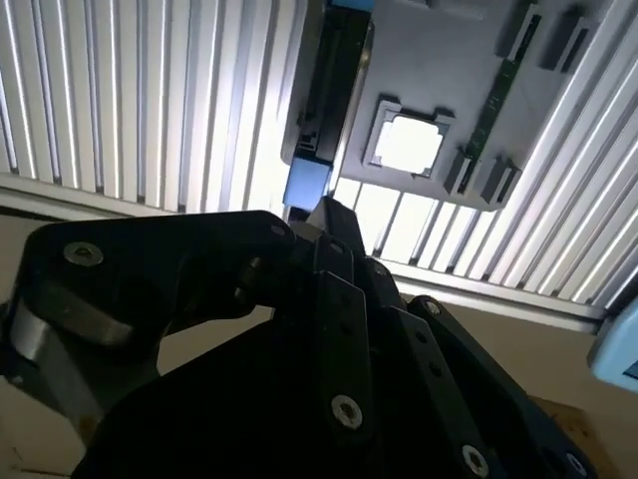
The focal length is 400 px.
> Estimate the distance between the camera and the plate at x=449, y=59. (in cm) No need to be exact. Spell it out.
thirty centimetres
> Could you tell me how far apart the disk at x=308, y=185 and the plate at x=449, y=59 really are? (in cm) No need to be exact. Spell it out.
eighteen centimetres
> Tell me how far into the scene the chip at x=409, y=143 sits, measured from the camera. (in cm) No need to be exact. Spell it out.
thirty-two centimetres
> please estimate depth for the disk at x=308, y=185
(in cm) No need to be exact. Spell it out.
twenty centimetres
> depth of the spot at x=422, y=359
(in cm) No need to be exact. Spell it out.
eight centimetres
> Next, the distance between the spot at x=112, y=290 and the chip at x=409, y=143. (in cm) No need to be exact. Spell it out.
twenty-nine centimetres
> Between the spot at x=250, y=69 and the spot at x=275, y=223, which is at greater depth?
the spot at x=250, y=69
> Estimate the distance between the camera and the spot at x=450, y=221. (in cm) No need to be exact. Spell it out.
thirty-eight centimetres
